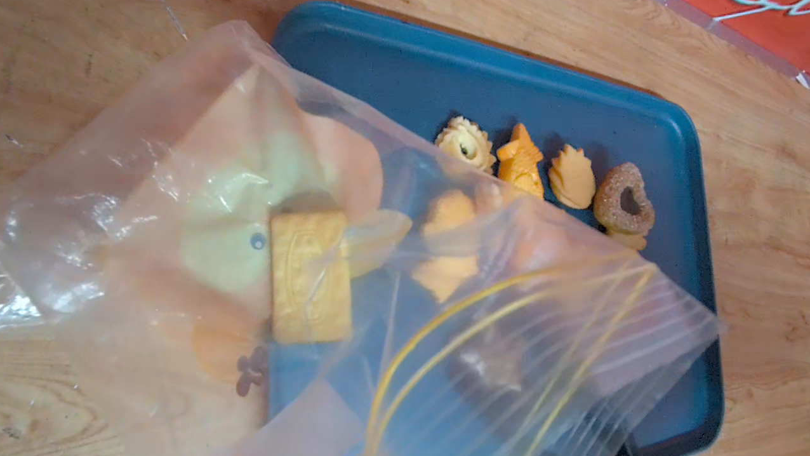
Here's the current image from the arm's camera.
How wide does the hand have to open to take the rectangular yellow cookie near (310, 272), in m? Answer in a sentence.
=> Side to side, the width of the rectangular yellow cookie near (310, 272) is about 0.037 m.
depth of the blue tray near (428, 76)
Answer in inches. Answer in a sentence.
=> The blue tray near (428, 76) is at a depth of 10.5 in.
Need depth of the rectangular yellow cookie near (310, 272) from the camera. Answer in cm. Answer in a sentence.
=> The camera is separated from the rectangular yellow cookie near (310, 272) by 20.4 cm.
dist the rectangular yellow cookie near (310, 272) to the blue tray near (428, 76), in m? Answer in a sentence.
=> Measured point to point, the rectangular yellow cookie near (310, 272) and the blue tray near (428, 76) are 0.143 m apart.
